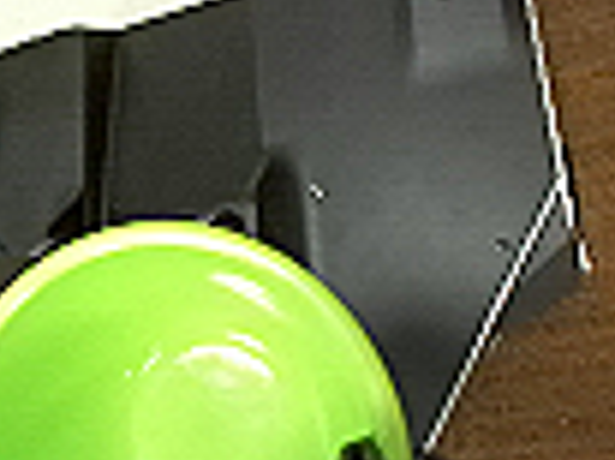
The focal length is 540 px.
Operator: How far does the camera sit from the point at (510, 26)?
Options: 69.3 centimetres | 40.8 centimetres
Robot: 40.8 centimetres
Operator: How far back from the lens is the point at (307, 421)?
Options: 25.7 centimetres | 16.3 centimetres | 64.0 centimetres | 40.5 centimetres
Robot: 16.3 centimetres
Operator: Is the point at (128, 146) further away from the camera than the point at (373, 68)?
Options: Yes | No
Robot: Yes
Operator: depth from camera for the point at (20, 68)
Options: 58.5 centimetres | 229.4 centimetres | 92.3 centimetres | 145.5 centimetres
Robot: 58.5 centimetres
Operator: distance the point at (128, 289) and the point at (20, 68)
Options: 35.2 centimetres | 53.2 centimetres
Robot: 53.2 centimetres
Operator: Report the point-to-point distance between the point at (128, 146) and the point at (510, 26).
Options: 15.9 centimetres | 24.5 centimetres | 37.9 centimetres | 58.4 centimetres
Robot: 37.9 centimetres
